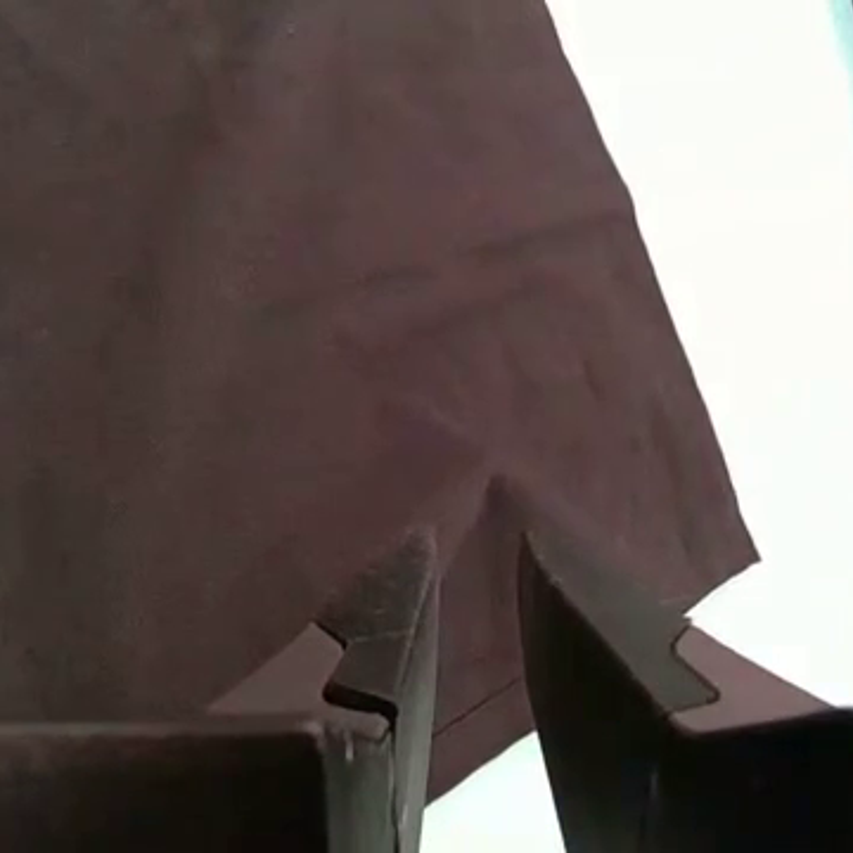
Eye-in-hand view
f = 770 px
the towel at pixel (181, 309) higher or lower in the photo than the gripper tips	higher
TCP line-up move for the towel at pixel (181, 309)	left by 6.0 centimeters, up by 2.1 centimeters
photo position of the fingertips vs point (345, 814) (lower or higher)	higher
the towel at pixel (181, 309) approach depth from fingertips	7.3 centimeters
